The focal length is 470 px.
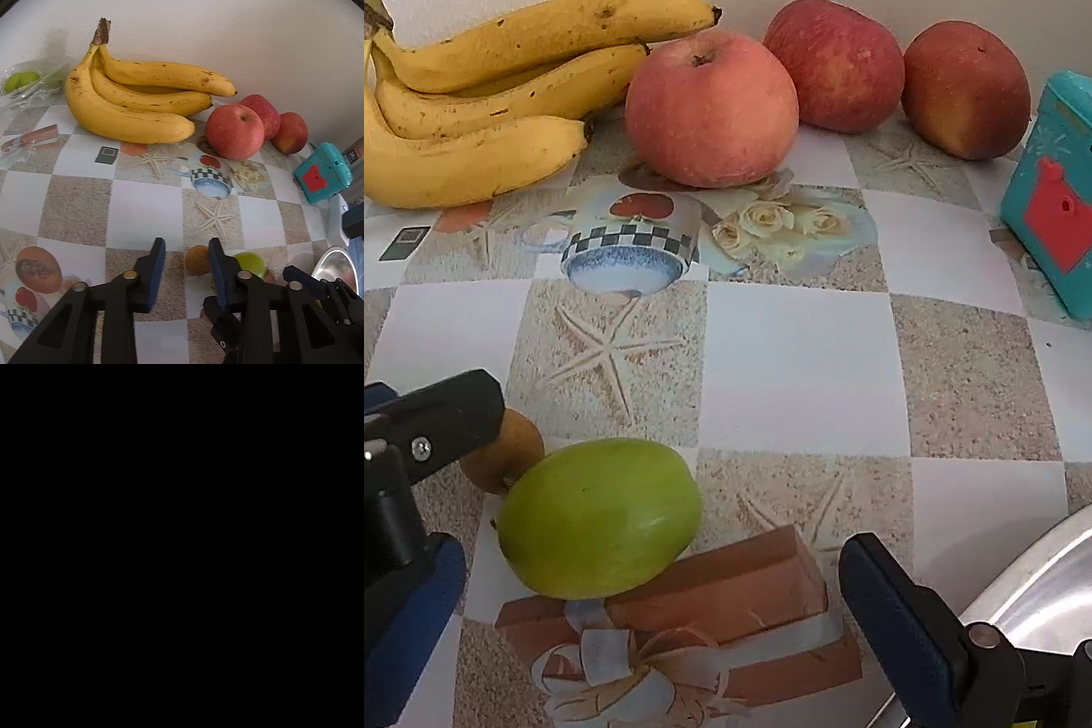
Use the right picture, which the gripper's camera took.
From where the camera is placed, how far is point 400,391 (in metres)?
0.141

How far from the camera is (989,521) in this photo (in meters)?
0.126

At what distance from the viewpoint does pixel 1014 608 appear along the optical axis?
0.091m

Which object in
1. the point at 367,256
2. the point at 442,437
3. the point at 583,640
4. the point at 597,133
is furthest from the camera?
the point at 597,133

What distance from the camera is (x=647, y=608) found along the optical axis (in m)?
0.114

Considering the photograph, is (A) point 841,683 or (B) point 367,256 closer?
(A) point 841,683

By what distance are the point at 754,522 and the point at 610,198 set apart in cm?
14.4

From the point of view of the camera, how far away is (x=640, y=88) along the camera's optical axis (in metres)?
0.160

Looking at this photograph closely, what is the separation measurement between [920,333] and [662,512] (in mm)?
111

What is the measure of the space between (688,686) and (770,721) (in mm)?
25

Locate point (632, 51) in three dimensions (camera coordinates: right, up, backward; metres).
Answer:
(-0.039, 0.155, -0.189)

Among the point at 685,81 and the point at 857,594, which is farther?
the point at 685,81

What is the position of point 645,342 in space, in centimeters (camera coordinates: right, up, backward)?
(-2.7, 0.7, -15.3)

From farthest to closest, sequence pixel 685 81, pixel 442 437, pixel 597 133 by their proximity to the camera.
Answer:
pixel 597 133 > pixel 685 81 > pixel 442 437

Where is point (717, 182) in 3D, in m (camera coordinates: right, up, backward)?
(-0.002, 0.073, -0.179)

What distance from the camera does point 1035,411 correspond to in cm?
14.5

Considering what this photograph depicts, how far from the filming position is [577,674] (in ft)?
0.338

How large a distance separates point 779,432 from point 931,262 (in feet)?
0.322

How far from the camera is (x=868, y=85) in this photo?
185 mm

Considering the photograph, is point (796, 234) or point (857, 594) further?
point (796, 234)

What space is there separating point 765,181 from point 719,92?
5.3 centimetres

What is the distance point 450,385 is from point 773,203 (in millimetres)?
143

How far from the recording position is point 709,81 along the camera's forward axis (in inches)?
5.83
